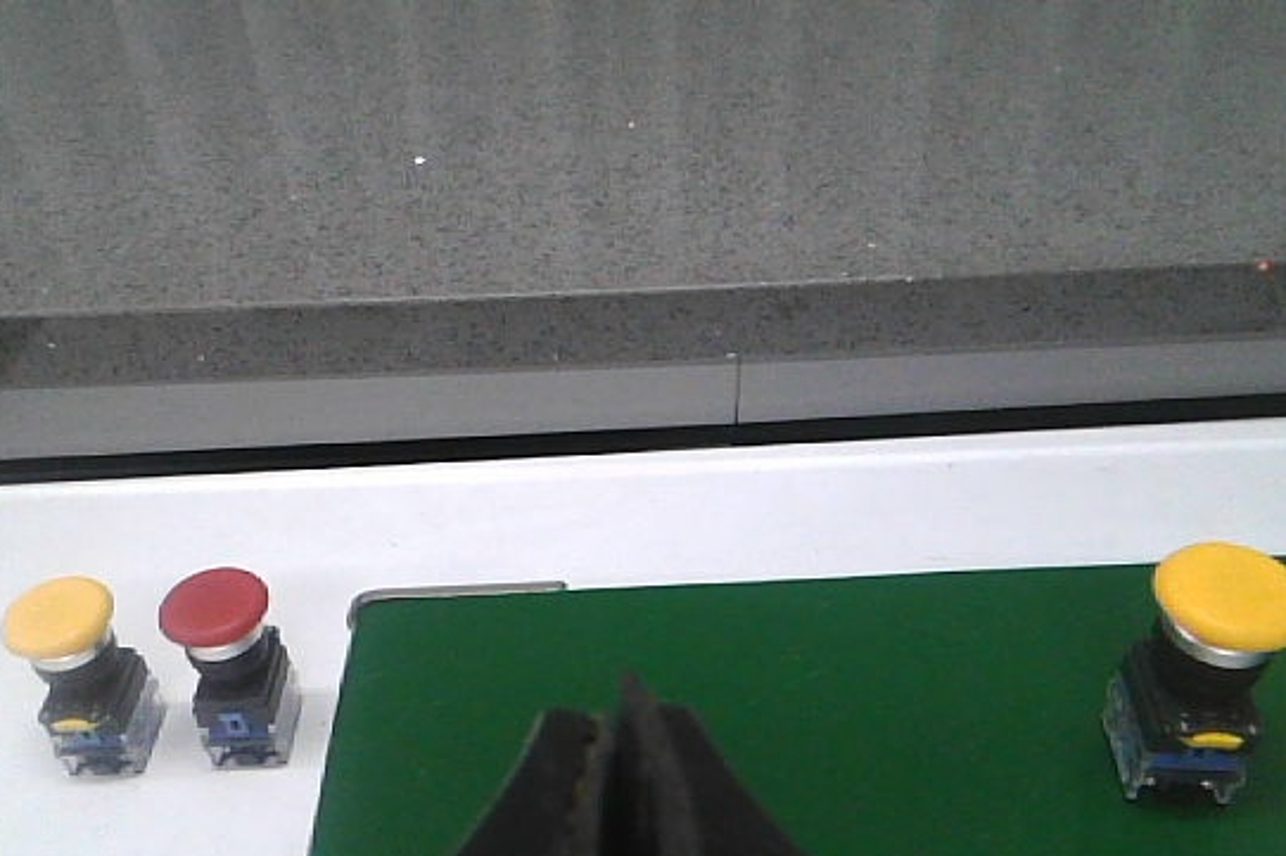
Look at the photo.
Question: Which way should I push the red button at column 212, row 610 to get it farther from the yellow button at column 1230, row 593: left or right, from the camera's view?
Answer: left

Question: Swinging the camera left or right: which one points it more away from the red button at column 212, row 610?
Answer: right

